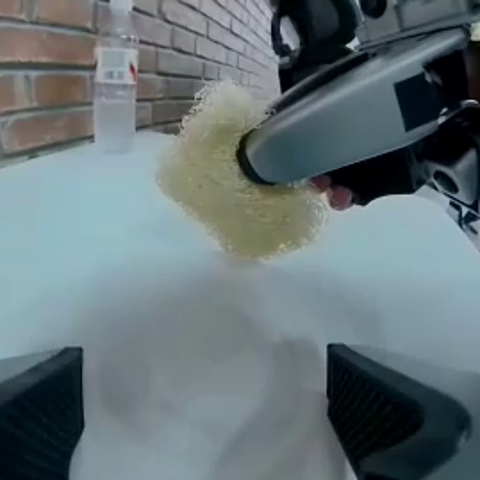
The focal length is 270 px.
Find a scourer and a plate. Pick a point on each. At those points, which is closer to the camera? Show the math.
Scourer: at (240, 186), depth ≈ 11.1 cm
Plate: at (202, 470), depth ≈ 7.8 cm
Depths: 7.8 < 11.1
Answer: plate
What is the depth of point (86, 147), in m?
0.423
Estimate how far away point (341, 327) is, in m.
0.146
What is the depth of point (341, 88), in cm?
8.3
